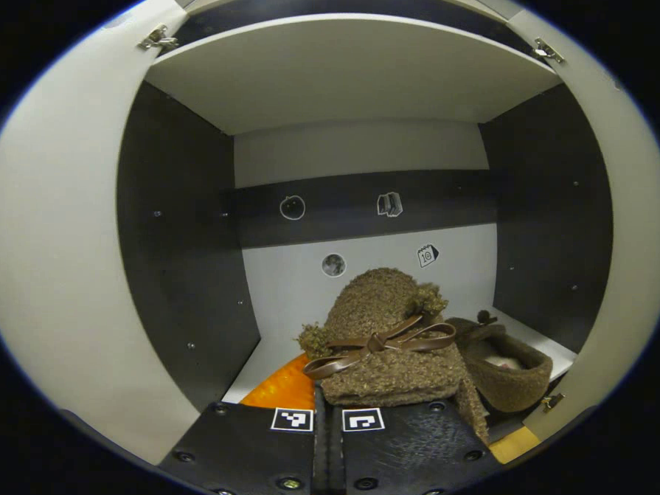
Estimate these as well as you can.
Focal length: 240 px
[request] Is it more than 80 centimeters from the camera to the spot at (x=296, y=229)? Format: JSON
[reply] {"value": false}
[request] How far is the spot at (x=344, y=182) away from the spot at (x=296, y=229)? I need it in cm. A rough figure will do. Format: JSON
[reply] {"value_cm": 11}
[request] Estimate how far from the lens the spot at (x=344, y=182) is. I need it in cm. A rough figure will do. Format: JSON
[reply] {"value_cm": 36}
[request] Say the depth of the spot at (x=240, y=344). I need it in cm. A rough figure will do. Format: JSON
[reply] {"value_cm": 31}
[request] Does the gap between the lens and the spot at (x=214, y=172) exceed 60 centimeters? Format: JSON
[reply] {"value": false}
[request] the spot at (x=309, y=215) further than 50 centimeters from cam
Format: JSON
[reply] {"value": false}
